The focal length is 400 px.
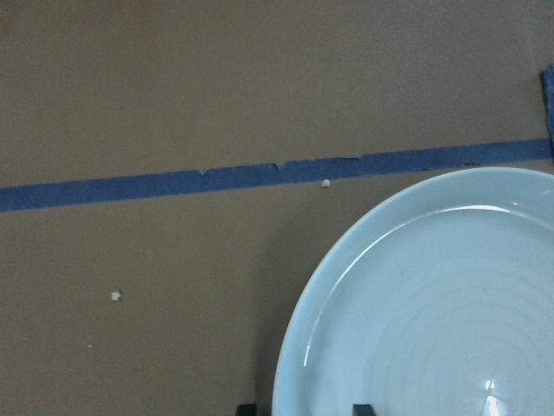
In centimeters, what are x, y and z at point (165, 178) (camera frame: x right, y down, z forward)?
(-4.6, -1.3, 16.6)

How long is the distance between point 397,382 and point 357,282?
0.044 m

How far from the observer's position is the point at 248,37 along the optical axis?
177 millimetres

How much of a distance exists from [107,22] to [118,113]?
1.60 inches

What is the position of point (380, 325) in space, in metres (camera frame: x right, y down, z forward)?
(0.043, 0.048, 0.167)

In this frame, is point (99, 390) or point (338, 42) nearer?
point (99, 390)

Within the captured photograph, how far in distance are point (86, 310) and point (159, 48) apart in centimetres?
11.2

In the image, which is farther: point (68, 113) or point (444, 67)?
point (444, 67)

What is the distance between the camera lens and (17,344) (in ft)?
0.501

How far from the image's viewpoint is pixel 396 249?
0.171 m

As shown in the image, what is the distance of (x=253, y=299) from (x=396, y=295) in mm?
60

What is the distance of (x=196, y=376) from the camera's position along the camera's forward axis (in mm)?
159

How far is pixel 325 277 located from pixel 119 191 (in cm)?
9.1

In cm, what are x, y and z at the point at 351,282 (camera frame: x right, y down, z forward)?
(3.1, 3.0, 16.7)

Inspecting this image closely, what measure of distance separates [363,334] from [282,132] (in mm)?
92

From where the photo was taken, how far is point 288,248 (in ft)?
0.554

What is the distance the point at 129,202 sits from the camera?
163 millimetres

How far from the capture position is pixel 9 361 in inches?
5.97

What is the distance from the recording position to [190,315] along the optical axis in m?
0.161

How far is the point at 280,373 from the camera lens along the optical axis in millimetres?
156

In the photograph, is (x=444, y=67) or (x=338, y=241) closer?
(x=338, y=241)
